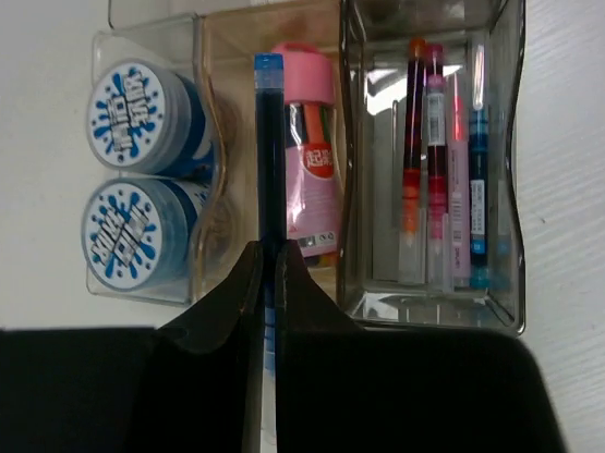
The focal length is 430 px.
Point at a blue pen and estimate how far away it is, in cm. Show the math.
Position in the image: (479, 114)
Opposite edges: (477, 45), (479, 288)
Size in pixels = √((479 − 477)² + (288 − 45)²) = 243 px
Physical size ≈ 13.6 cm
Depth = focal length × physical size / size in pixels = 430 × 13.6 / 243 = 24.1 cm
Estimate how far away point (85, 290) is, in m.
0.344
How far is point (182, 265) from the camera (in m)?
0.238
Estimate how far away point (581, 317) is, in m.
0.224
